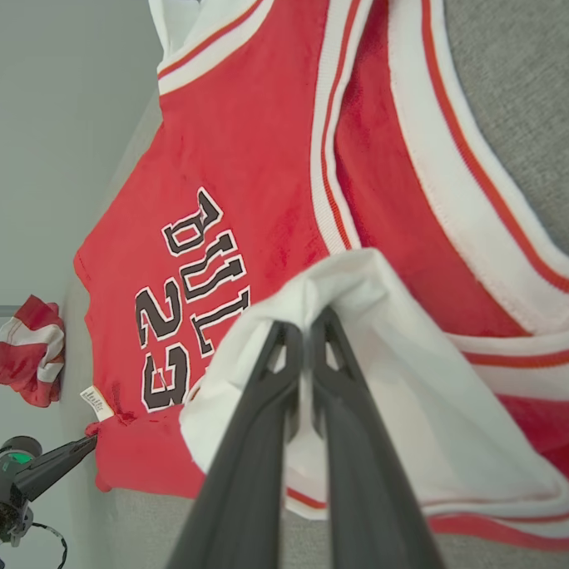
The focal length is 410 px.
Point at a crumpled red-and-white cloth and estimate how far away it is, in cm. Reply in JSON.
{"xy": [28, 354], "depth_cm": 53.9}
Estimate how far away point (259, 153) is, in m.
0.198
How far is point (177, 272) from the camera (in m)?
0.266
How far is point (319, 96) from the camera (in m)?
0.163
